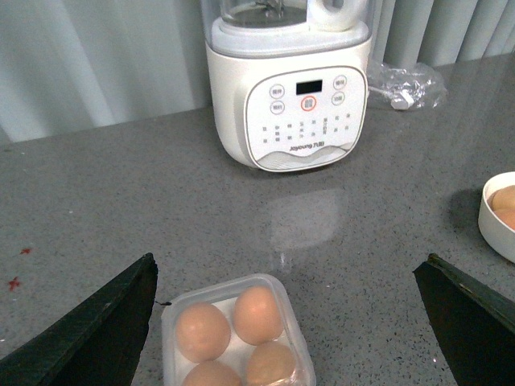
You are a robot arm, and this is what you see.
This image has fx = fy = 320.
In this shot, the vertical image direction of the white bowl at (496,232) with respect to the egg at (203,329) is up.
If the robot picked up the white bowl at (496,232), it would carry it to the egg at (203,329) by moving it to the left in the frame.
